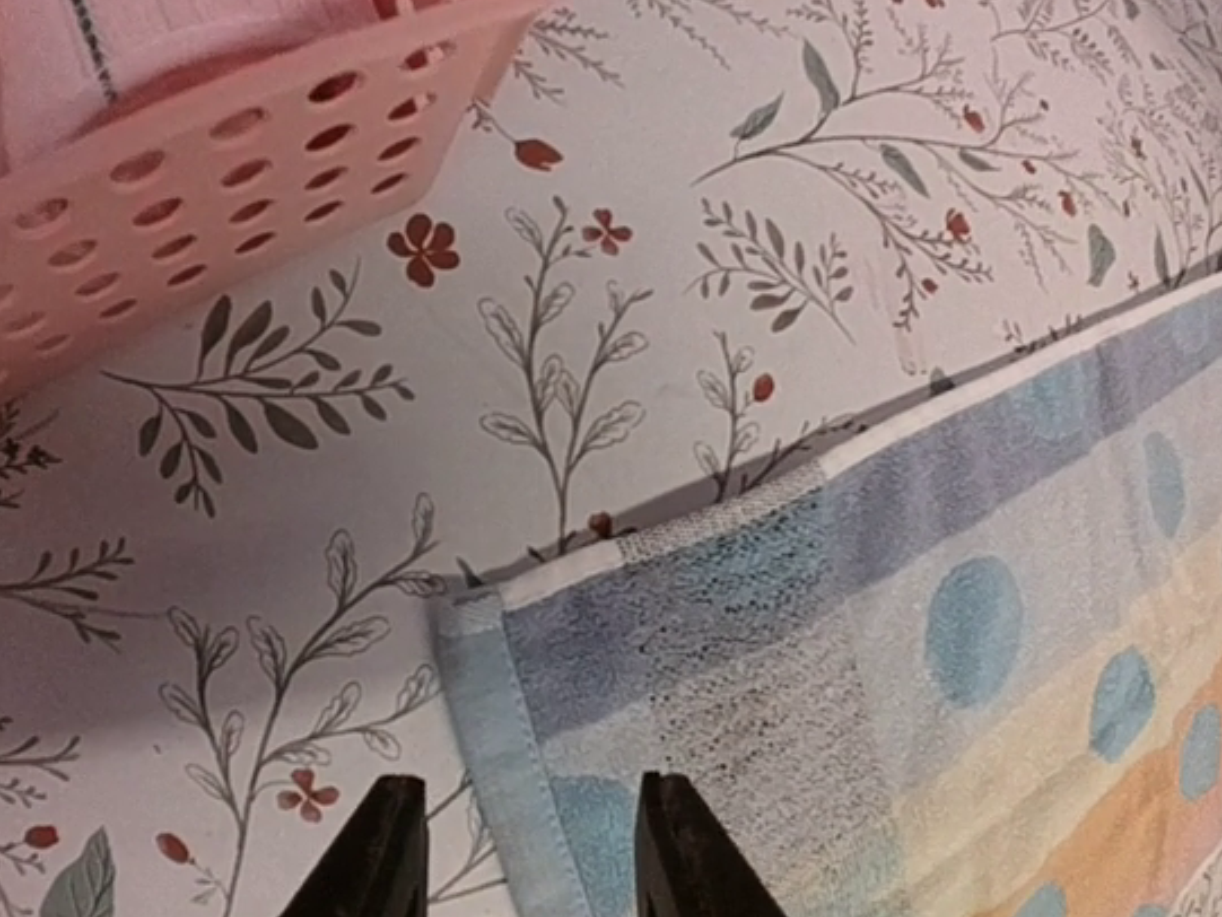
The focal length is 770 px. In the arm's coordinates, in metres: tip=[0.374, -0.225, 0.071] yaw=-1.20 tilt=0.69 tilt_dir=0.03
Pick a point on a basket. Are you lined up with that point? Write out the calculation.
Basket: pixel (263, 163)
Spot straight below the gripper: (451, 719)
Error right in the image ~ -0.041 m
Error up in the image ~ 0.093 m
Image right, in the arm's axes = (cos(yaw), sin(yaw)) = (cos(-1.20), sin(-1.20)) = (0.362, -0.932)
Image up, in the arm's axes = (-sin(yaw), cos(yaw)) = (0.932, 0.362)
Move = error right * image right + error up * image up = -0.041 * (0.362, -0.932) + 0.093 * (0.932, 0.362) = (0.072, 0.072) m
Target = tip + move = (0.374, -0.225) + (0.072, 0.072) = (0.446, -0.153) m
Distance to move = sqrt(0.072**2 + 0.072**2) = 0.102 m
Lined up (within 0.02 m)? 0.102 >= 0.02, so no
